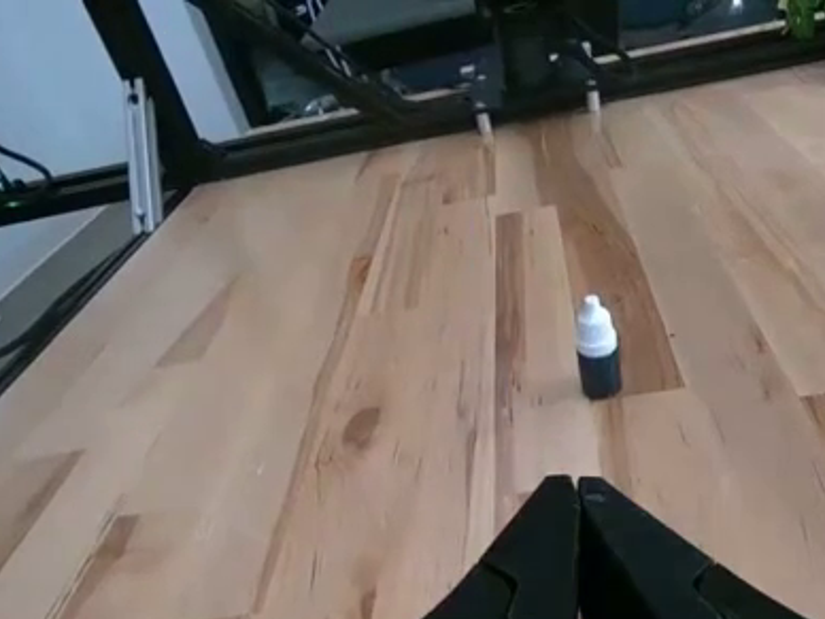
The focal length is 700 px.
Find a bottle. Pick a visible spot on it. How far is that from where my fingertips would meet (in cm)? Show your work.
Where the fingertips would meet: at (570, 504), depth ≈ 10.9 cm
Bottle: at (596, 332), depth ≈ 30.2 cm
Forward = object depth - fingertip depth = 30.2 - 10.9 = 19.3 cm
Right of the fingertips ≈ 3.0 cm
Down from the fingertips ≈ -4.1 cm
Distance = √(forward² + right² + down²) = √(19.3² + 3.0² + (-4.1)²) = 20.0 cm
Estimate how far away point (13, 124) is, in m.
2.398
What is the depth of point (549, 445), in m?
0.302
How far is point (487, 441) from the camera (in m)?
0.312
